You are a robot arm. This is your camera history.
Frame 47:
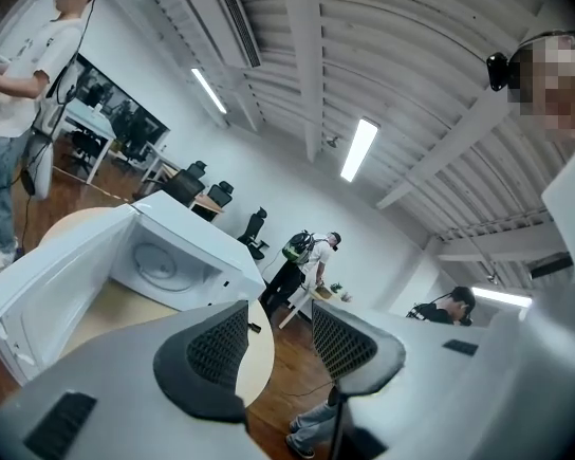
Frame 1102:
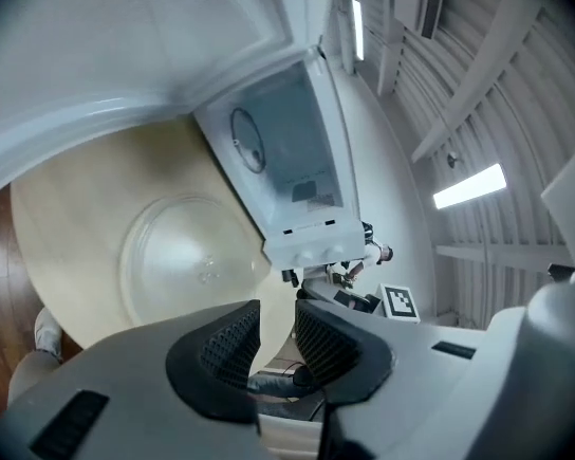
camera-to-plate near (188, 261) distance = 21 cm
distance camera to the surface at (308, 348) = 10 cm
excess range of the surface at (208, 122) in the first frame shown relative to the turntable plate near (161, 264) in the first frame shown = 332 cm
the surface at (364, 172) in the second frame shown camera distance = 284 cm
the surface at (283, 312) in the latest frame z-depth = 49 cm
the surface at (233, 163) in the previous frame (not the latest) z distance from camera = 361 cm
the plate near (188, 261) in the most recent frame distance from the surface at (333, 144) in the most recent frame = 30 cm
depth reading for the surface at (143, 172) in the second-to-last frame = 297 cm
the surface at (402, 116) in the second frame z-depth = 250 cm
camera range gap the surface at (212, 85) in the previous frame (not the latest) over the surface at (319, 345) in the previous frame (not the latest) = 254 cm
